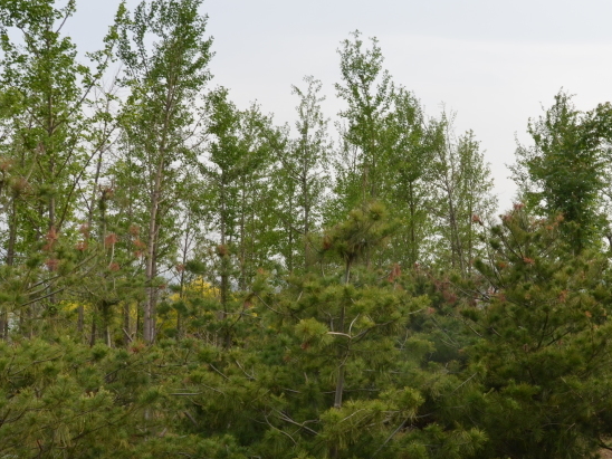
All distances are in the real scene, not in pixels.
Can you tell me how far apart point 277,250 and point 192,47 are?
31.1ft

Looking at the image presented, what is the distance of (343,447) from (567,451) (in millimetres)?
4453

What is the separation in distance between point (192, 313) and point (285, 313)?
6.98ft

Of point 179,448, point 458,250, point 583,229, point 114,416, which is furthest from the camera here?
point 458,250

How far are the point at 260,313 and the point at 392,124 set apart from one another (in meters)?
16.2

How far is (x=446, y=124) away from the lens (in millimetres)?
30636

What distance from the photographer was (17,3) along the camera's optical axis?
48.7 feet

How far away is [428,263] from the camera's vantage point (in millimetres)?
28917

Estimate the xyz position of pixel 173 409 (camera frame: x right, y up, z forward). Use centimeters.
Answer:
(-183, -252, 1085)

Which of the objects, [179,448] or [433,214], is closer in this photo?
[179,448]

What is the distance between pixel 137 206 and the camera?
2648 centimetres

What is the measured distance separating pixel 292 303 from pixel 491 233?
4.89 metres

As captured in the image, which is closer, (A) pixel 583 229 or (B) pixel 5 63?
(B) pixel 5 63

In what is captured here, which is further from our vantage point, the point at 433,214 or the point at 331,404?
the point at 433,214

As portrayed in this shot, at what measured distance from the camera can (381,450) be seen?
996 centimetres

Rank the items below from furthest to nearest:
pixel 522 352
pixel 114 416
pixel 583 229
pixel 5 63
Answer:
pixel 583 229 → pixel 5 63 → pixel 522 352 → pixel 114 416

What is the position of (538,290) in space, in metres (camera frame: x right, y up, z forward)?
(3.71, -0.98, 11.77)

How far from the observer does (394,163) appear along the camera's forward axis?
86.6 feet

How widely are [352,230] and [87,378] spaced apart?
3829 millimetres

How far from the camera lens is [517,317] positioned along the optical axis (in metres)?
12.0

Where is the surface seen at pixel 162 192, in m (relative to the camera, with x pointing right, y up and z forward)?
(-4.11, 1.06, 22.66)

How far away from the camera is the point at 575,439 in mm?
11970

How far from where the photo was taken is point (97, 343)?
8488 mm
